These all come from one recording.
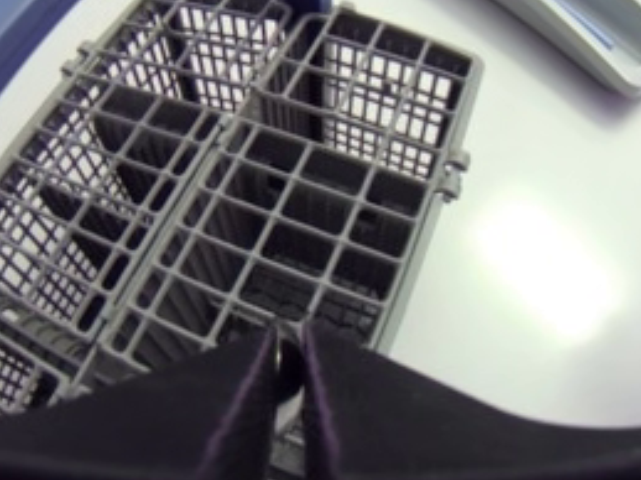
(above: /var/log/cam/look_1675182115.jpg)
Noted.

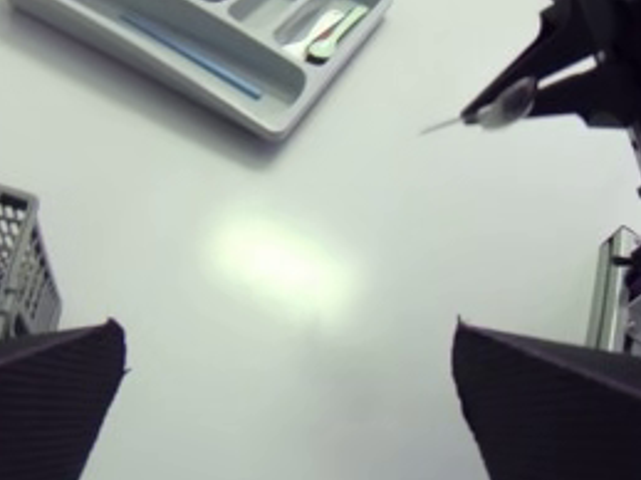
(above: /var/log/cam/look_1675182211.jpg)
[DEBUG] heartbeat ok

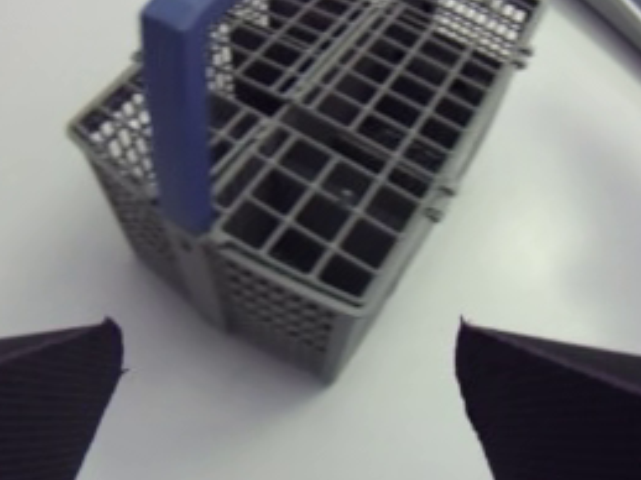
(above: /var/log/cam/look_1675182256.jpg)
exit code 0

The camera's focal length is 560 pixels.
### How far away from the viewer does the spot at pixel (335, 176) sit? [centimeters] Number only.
21.6

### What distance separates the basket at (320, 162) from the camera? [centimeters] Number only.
21.9

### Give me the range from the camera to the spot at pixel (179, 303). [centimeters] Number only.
31.2

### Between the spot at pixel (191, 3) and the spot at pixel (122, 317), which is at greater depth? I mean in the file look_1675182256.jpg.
spot at pixel (122, 317)

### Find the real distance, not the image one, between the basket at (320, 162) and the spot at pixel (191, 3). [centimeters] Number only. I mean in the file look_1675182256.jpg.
10.0

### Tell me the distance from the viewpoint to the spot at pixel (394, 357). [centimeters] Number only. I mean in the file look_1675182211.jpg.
39.7

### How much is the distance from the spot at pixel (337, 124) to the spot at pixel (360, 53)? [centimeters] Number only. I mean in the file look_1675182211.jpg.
11.7

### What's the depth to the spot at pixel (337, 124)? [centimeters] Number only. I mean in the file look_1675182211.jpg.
50.2

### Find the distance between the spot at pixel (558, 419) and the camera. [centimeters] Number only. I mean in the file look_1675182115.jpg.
25.0

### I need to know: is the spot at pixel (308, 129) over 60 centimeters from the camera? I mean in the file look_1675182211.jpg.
no

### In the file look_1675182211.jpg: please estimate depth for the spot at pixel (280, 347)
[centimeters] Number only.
38.0

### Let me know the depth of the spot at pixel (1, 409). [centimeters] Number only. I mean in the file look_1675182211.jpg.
6.4

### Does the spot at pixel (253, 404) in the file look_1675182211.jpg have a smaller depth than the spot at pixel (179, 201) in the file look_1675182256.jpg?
no

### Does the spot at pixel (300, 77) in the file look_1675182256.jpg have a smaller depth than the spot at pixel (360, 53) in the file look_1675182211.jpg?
yes

